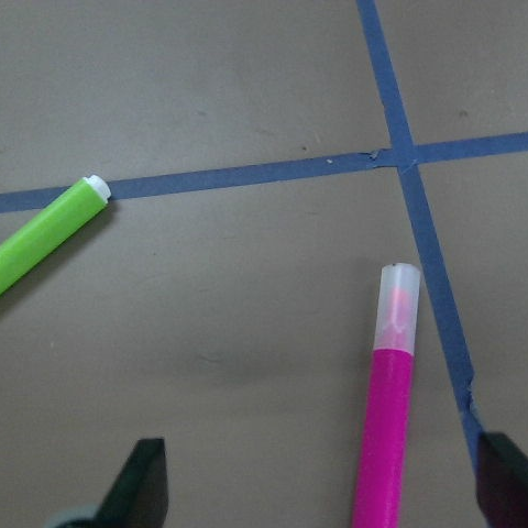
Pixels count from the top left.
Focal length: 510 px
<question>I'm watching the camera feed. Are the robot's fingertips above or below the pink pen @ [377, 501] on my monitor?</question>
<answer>The robot's fingertips appear above the pink pen @ [377, 501] in the camera image.</answer>
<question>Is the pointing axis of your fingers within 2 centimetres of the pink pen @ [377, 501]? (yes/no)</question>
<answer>No.</answer>
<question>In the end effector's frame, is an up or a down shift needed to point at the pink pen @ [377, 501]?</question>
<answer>Move down.</answer>
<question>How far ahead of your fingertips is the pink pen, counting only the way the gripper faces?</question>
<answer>About 1.2 centimetres along the axis.</answer>
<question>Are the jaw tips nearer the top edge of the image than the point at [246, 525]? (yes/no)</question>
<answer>Yes.</answer>
